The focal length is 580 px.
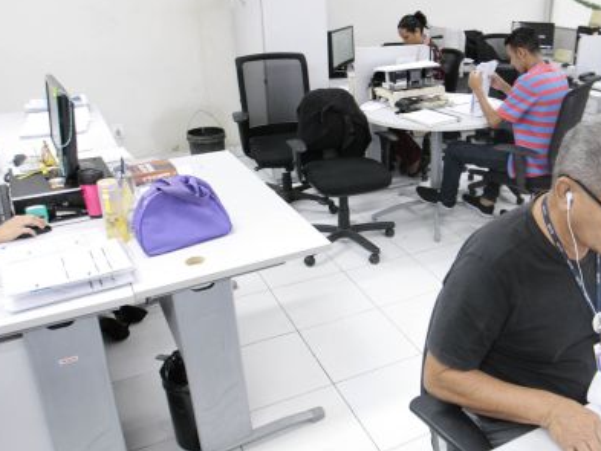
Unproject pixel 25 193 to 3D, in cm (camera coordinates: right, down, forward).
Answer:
(-107, -13, 252)

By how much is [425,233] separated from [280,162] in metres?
1.10

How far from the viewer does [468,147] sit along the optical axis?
12.1 ft

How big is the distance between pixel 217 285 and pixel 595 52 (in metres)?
4.62

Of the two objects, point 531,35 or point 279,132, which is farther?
point 279,132

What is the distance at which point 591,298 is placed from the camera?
130 cm

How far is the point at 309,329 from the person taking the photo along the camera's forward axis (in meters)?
2.98

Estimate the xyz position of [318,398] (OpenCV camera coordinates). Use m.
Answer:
(0.09, 0.74, 2.50)

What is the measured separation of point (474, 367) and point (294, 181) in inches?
148

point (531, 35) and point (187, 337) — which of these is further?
point (531, 35)

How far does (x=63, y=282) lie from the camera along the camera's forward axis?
1.81m

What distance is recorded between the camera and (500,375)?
1338mm

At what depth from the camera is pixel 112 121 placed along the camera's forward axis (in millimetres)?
5653

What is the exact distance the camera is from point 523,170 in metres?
3.40

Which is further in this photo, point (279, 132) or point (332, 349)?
point (279, 132)

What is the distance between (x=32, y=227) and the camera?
229 centimetres

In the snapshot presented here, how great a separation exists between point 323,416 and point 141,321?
4.06ft

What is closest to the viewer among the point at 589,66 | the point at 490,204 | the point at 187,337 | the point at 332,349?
the point at 187,337

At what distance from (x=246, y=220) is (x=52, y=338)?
0.80 meters

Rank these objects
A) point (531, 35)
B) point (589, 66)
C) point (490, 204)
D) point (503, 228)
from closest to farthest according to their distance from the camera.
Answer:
point (503, 228)
point (531, 35)
point (490, 204)
point (589, 66)

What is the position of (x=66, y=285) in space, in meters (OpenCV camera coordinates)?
(-0.66, 0.17, 1.82)

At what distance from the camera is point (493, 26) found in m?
6.82

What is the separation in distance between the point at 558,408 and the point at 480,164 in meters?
2.72
